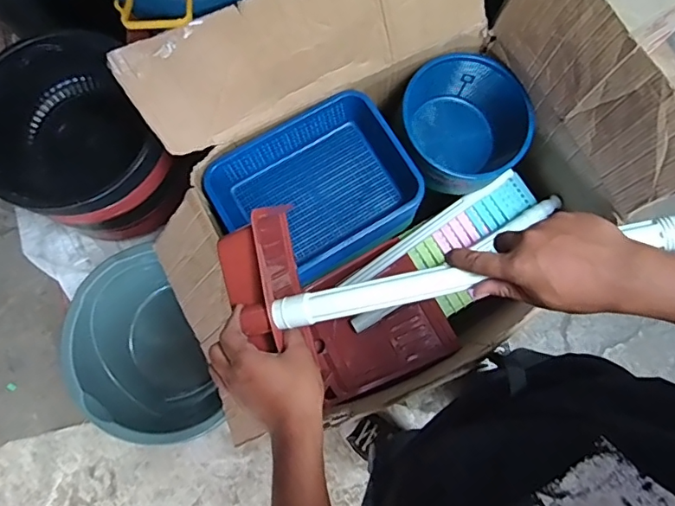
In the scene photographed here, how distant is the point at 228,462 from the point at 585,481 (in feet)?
3.77

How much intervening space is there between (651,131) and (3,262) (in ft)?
4.87

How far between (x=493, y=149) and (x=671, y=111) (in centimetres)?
37.4

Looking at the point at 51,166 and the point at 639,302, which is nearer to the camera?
the point at 639,302

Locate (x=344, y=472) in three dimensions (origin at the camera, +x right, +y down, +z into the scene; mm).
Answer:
(22, 536, 1297)

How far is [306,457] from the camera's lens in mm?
465

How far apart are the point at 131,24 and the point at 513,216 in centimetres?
81.7

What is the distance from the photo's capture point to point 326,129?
0.99 m

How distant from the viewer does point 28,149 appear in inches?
44.41

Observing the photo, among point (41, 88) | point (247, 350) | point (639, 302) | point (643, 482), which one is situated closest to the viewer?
point (643, 482)

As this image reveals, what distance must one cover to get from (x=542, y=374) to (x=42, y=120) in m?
1.12

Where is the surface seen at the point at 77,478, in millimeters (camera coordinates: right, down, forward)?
(-630, 545, 1318)

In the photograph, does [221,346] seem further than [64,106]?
No

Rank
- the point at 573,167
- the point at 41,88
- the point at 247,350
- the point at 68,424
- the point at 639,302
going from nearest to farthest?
the point at 639,302 < the point at 247,350 < the point at 573,167 < the point at 41,88 < the point at 68,424

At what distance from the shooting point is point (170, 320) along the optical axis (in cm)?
114.8

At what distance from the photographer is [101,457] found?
4.331 feet

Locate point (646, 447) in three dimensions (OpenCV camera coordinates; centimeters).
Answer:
(19.9, 12.4, 32.7)

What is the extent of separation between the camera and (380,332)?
41.39 inches

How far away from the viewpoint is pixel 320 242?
38.19 inches

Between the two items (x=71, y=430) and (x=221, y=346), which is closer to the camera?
(x=221, y=346)

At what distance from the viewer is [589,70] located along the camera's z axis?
0.78 meters

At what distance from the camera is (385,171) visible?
100.5 cm

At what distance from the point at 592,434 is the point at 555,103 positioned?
0.69 meters
